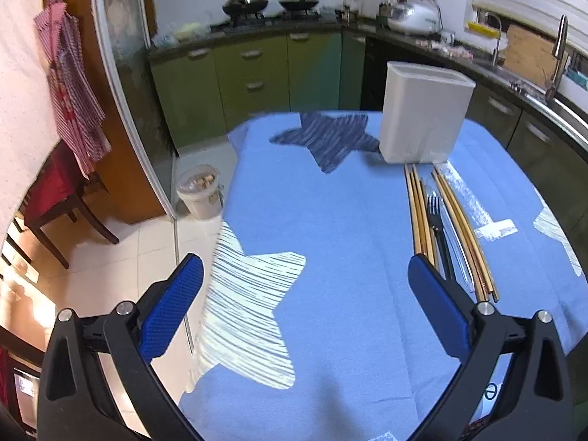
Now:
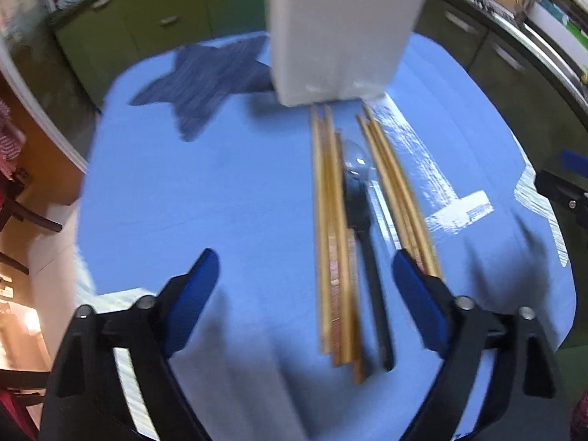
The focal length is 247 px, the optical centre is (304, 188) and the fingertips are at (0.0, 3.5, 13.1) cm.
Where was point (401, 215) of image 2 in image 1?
[459, 226]
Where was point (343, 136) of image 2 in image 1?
[424, 183]
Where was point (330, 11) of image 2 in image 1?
[422, 106]
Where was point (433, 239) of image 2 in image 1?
[479, 242]
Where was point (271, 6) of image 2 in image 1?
[388, 98]
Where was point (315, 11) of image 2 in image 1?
[414, 106]
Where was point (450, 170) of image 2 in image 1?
[487, 206]
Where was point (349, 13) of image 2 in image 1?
[431, 108]
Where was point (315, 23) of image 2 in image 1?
[413, 113]
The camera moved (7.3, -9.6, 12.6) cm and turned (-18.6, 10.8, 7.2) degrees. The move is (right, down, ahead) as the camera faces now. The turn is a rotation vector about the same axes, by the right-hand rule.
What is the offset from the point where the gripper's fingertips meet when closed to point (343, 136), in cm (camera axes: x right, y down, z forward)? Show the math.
Match in image 1: (424, 183)
Lens distortion: small
Corrected for the turn = (424, 183) rotated by (18.6, -10.8, -7.2) degrees = (370, 90)
Disparity in y = 90 - 136 = -46 px
Pixels from centre = 90 - 188 = -98 px
Depth = (focal length · move down - pixels from centre · move ahead) / disparity = (247 · (-9.6) - (-98) · 12.6) / (-46) = (-2371.2 - (-1234.8)) / (-46) = -1136.4 / (-46) = 24.7 cm
Right of the camera = (x - centre x) · depth / focal length = (343 - 304) · 24.7 / 247 = 3.9 cm
Down from the camera = (y - centre y) · depth / focal length = (136 - 188) · 24.7 / 247 = -5.2 cm
From the fingertips = (right, down, depth) - fingertips = (3.9, -5.2, 24.7) - (0.0, 3.5, 13.1) = (3.9, -8.7, 11.6) cm
Between the fingers? no
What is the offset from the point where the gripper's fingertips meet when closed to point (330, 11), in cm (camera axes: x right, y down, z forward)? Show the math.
Match in image 1: (422, 106)
Lens distortion: too large to triangulate
Depth ≈ 16.1 cm
Right of the camera ≈ 2.1 cm
Down from the camera ≈ -14.3 cm
From the fingertips = (right, down, depth) - fingertips = (2.1, -14.3, 16.1) - (0.0, 3.5, 13.1) = (2.1, -17.8, 3.0) cm
Between the fingers? no
